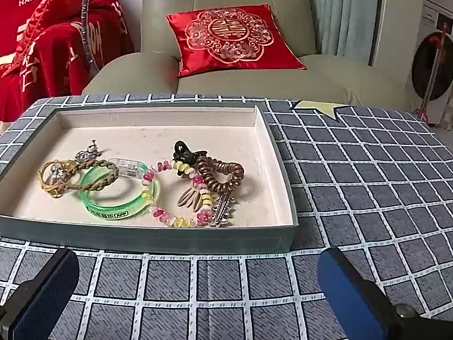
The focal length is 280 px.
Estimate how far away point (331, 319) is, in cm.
17.2
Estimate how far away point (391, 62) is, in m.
1.00
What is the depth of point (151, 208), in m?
0.24
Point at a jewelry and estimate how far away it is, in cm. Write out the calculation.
Location: (203, 218)
Endpoints: (142, 195), (209, 192)
Size in the image = √((209 - 142)² + (195 - 192)²) = 67 px
Real size ≈ 6.3 cm
Depth = focal length · real size / size in the image = 280 · 6.3 / 67 = 26.3 cm
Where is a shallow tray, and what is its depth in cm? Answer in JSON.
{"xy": [144, 133], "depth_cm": 37.0}
